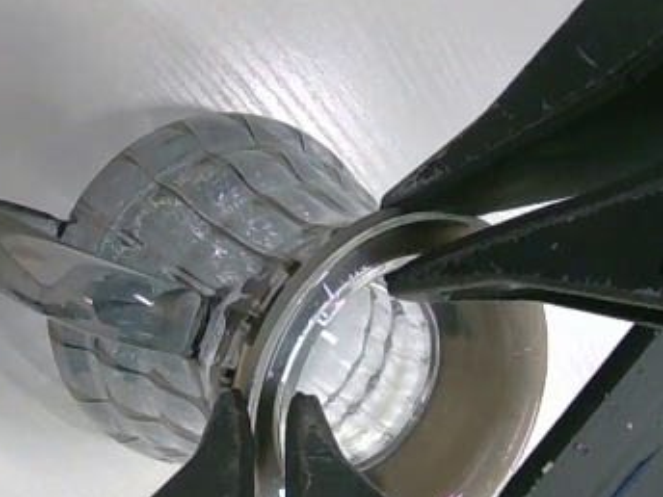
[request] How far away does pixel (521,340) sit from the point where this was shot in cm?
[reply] 17.3 cm.
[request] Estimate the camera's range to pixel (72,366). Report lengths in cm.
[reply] 20.3 cm.
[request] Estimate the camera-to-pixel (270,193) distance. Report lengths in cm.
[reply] 19.9 cm.
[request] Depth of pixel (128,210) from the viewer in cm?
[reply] 19.8 cm.
